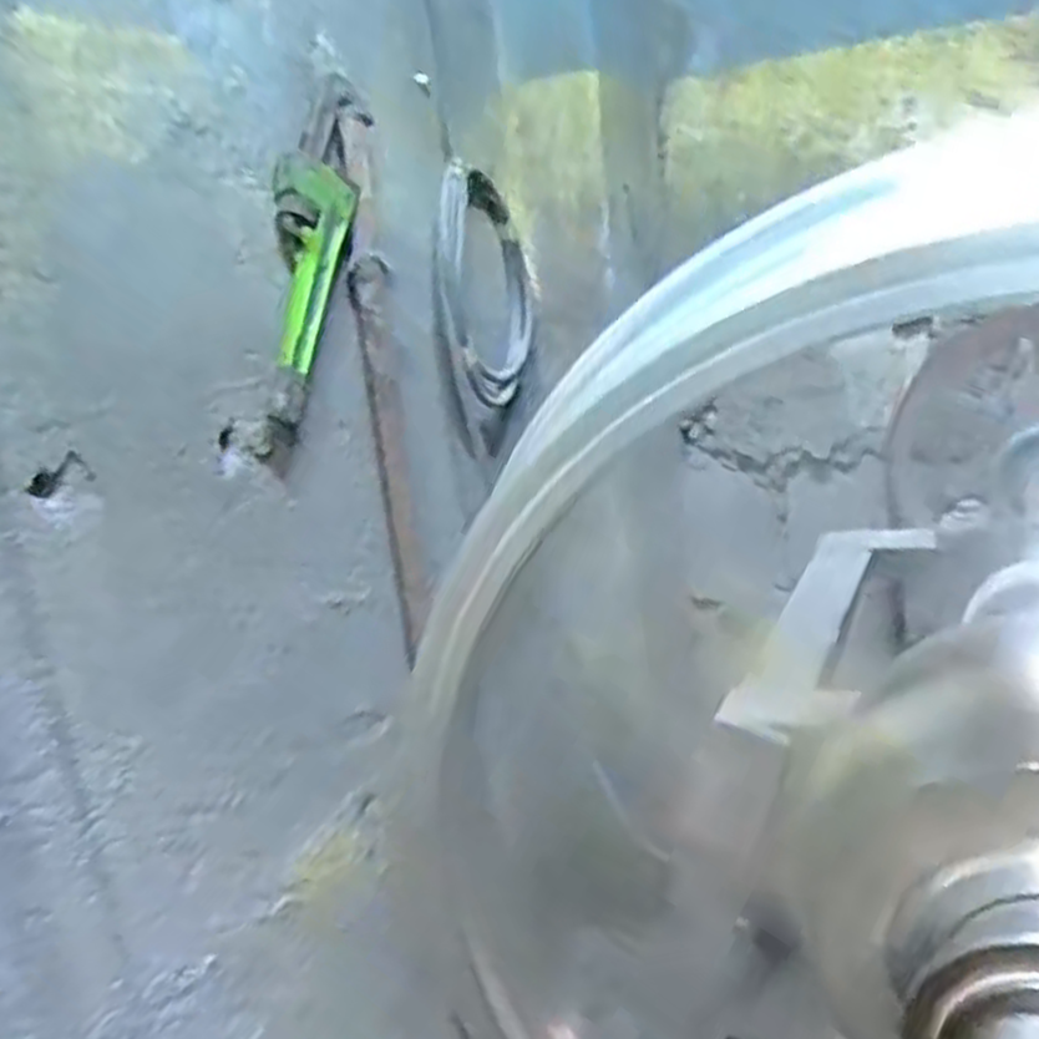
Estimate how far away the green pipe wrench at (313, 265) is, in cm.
73.9
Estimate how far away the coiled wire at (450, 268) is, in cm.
94.7
